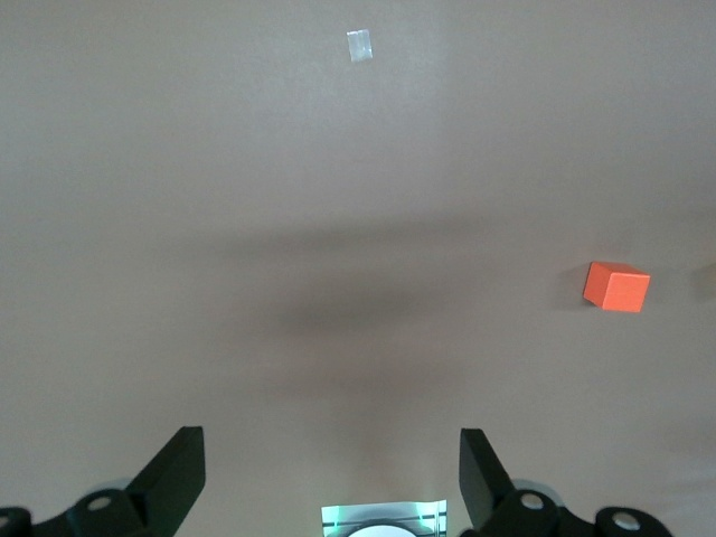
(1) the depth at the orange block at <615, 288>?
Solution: About 0.517 m
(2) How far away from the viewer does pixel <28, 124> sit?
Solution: About 0.487 m
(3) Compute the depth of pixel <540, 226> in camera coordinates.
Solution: About 0.541 m
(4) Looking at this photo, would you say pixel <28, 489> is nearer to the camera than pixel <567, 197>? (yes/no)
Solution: No
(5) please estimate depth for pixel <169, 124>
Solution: About 0.492 m
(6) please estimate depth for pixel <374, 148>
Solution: About 0.507 m
